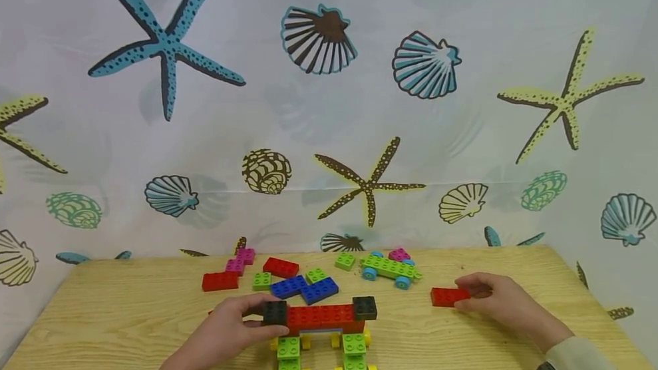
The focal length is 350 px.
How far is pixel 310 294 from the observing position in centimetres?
61.9

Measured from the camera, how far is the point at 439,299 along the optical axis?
2.046 ft

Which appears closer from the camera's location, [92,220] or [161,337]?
[161,337]

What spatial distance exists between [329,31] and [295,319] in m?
0.435

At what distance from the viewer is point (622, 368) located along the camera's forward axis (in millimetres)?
530

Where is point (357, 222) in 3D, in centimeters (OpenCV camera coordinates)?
(5.5, 8.0, 68.0)

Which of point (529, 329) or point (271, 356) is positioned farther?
point (271, 356)

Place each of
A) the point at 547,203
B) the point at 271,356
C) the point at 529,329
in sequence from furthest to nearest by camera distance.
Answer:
the point at 547,203 > the point at 271,356 > the point at 529,329

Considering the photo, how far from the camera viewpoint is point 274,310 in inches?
19.11

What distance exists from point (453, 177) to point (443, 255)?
0.693 ft

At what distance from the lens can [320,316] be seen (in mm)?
498

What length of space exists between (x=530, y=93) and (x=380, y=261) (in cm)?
39.8

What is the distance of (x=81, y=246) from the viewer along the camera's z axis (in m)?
0.683

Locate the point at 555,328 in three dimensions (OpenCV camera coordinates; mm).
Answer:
(309, 217, 474)

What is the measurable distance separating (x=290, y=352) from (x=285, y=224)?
0.264 m

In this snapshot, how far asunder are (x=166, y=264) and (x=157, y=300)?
0.294 ft

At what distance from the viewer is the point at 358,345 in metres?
0.498

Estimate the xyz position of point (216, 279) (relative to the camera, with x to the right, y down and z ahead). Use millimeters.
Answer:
(-212, 198, 652)

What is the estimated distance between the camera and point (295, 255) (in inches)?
28.71

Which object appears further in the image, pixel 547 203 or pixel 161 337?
pixel 547 203

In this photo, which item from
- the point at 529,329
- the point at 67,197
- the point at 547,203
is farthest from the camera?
the point at 547,203

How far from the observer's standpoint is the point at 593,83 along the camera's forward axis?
0.545m

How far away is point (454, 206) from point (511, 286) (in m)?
0.189
